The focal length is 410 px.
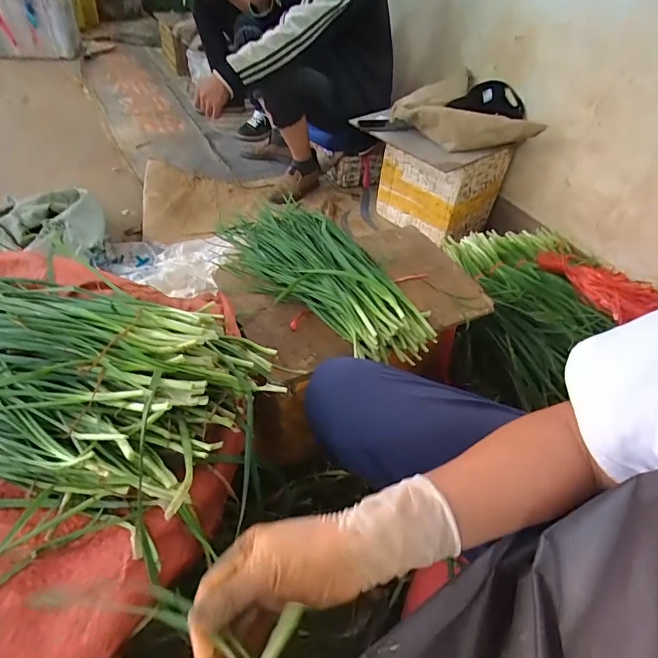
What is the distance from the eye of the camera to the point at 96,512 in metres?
0.428

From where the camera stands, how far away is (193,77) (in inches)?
86.97

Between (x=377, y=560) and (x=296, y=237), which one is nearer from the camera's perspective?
(x=377, y=560)

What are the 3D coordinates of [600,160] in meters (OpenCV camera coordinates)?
(0.757, -0.469, 1.156)

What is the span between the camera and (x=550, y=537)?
0.299 m

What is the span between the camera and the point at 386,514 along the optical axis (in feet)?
1.016

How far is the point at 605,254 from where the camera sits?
123.6cm

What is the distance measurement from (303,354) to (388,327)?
5.64 inches

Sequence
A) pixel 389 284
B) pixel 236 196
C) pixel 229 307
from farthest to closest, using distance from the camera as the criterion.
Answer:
pixel 236 196 > pixel 389 284 > pixel 229 307

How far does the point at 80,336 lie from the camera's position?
0.459m

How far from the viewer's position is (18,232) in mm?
1204

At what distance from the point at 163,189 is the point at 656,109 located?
59.46 inches

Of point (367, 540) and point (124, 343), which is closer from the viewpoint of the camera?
point (367, 540)

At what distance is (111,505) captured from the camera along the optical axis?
42.9 cm

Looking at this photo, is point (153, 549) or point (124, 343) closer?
point (153, 549)

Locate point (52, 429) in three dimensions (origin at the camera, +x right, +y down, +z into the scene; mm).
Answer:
(-281, 102, 422)

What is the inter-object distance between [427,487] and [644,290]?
102.4cm

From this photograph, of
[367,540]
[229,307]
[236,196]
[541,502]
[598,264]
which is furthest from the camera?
[236,196]

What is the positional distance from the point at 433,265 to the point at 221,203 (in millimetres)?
1033

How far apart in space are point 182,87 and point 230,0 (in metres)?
0.920

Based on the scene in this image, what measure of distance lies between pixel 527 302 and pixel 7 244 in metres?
1.429

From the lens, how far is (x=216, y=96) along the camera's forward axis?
46.53 inches

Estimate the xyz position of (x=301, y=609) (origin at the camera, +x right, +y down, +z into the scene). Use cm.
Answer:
(-2.0, 19.6, 29.1)
